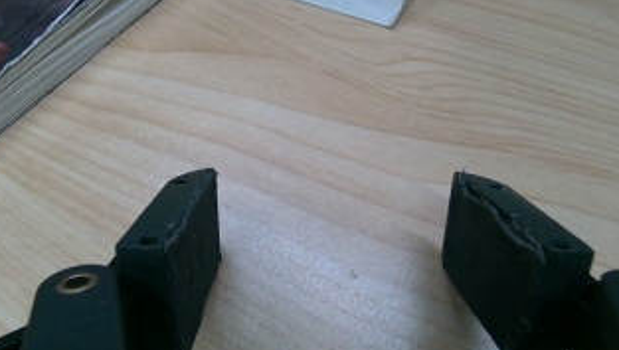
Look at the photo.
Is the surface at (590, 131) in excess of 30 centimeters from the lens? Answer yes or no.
No
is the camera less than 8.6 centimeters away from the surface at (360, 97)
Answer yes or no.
No
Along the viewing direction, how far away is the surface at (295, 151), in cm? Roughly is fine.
13
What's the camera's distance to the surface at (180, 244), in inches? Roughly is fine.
3
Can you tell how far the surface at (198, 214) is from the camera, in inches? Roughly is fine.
3
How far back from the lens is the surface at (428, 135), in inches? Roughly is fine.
5
